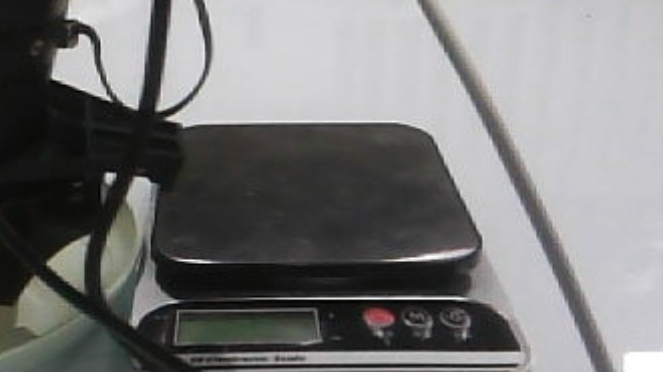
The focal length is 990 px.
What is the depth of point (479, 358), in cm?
35.5
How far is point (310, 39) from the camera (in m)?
0.802
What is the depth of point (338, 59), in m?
0.756
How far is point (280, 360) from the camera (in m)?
0.355
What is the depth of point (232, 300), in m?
0.394
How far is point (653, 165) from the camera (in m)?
0.570
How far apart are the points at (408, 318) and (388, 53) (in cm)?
41.7
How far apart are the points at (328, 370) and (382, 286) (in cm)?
5.4
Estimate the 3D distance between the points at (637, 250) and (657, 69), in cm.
29.3
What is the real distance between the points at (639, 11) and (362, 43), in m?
0.272
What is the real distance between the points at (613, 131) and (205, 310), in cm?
34.6
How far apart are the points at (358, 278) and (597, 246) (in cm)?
15.9
